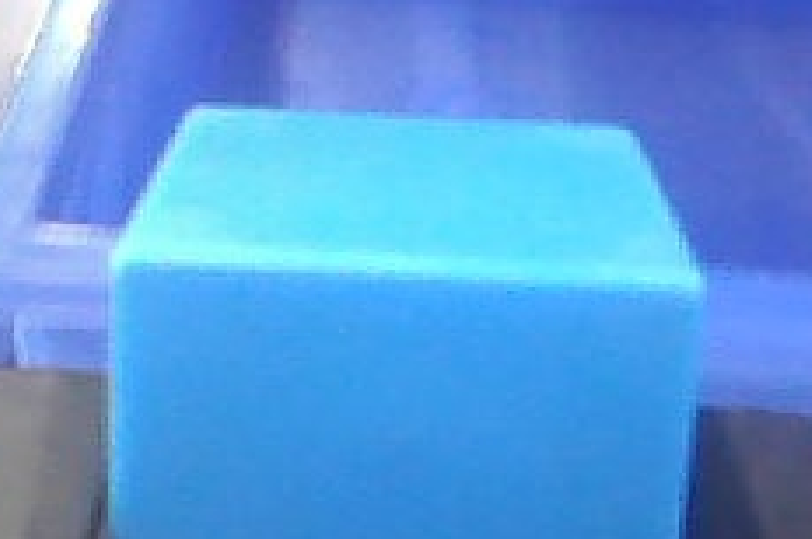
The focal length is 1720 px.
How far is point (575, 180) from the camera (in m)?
0.111
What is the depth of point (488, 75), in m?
0.821
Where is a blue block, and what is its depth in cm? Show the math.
Pixel: (400, 432)
Edges: (112, 433), (688, 464)
Size in pixels = sqrt((688 - 112)**2 + (464 - 433)**2) = 577 px
Real size ~ 3.3 cm
Distance from the camera = focal length * real size / size in pixels = 1720 * 3.3 / 577 = 9.8 cm
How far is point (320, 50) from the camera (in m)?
0.833
